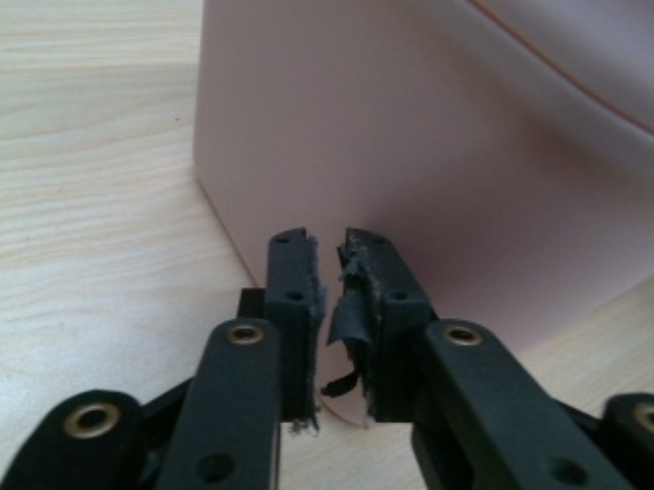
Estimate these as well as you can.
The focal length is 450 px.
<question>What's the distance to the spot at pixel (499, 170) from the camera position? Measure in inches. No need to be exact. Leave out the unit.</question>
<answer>3</answer>
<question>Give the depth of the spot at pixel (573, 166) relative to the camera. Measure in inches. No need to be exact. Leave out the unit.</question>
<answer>3</answer>
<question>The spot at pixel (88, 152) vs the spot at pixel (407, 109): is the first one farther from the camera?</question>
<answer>Yep.</answer>
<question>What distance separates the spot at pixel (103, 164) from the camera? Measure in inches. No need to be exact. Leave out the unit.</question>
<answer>8</answer>
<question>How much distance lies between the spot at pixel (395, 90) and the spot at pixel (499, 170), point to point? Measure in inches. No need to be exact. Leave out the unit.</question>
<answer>1</answer>
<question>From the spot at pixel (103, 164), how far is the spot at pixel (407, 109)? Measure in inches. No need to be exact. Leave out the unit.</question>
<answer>6</answer>
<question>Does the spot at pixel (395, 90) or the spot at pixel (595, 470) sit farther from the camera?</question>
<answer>spot at pixel (395, 90)</answer>
